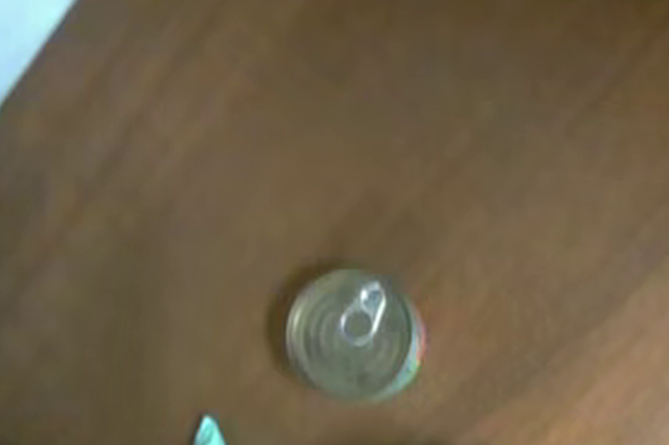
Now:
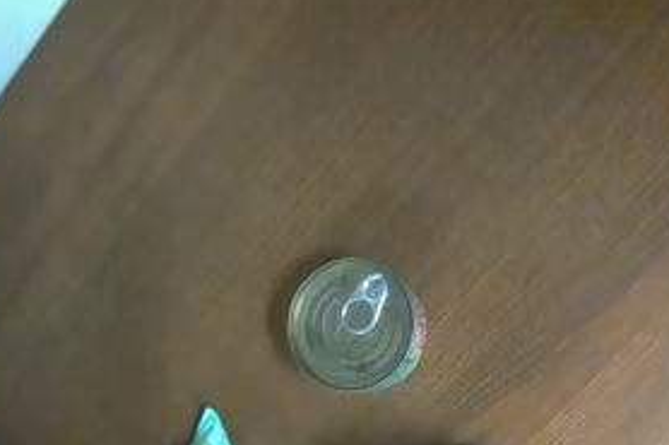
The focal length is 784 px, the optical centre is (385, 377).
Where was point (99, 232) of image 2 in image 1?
[99, 241]
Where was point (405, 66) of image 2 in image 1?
[404, 77]
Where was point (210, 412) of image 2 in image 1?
[208, 421]
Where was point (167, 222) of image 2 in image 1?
[166, 232]
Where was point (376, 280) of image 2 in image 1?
[374, 290]
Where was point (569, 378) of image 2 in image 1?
[566, 388]
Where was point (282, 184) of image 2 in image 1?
[281, 194]
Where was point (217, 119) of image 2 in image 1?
[217, 129]
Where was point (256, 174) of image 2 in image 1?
[255, 184]
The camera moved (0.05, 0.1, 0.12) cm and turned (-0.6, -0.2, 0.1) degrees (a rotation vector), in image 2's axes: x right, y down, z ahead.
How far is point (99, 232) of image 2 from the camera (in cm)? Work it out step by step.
Same point in image 1: (99, 241)
Lens distortion: small
Without the rotation = (99, 241) rotated by (0.6, 0.2, -0.1) degrees = (101, 233)
Disparity in x = 101 - 99 = 2 px, too small to triangulate
Estimated depth: about 53.2 cm
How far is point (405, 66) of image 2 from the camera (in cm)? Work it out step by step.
Same point in image 1: (404, 77)
Lens distortion: small
Without the rotation = (404, 77) rotated by (0.6, 0.2, -0.1) degrees = (406, 67)
Disparity in x = 406 - 405 = 1 px, too small to triangulate
Estimated depth: about 47.0 cm
